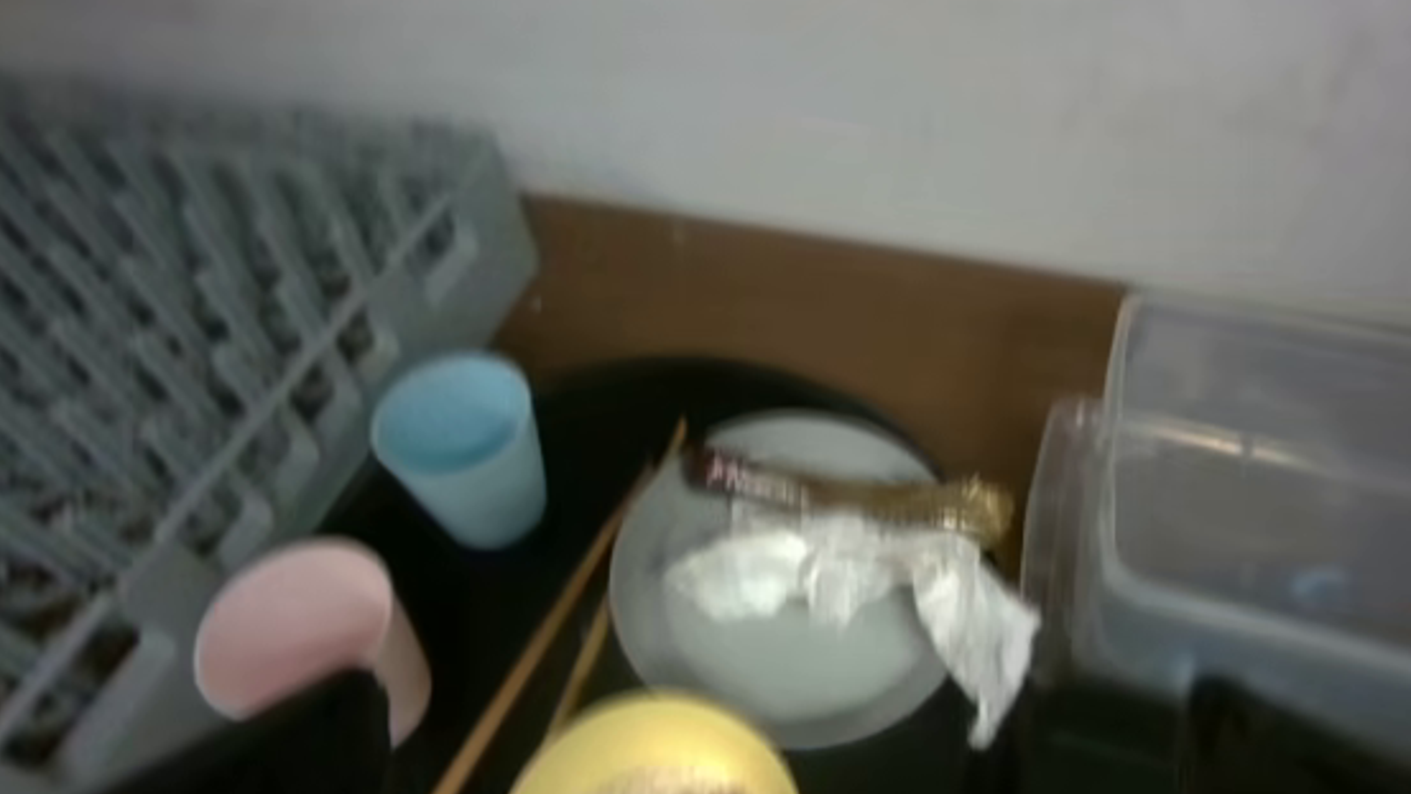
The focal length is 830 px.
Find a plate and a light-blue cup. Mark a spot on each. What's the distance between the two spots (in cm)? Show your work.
Plate: at (822, 680), depth ≈ 40.6 cm
Light-blue cup: at (455, 425), depth ≈ 44.2 cm
Offset in the image plane ≈ 23.1 cm
Depth offset = 44.2 - 40.6 = 3.6 cm
Straight-line distance = √(offset in the image plane² + depth offset²) = √(23.1² + 3.6²) = 23.4 cm
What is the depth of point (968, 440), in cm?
50.5
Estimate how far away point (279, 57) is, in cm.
64.6
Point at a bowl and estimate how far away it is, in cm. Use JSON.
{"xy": [651, 728], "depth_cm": 35.9}
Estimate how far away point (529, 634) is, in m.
0.426
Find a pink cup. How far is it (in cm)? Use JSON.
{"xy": [307, 621], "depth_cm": 36.1}
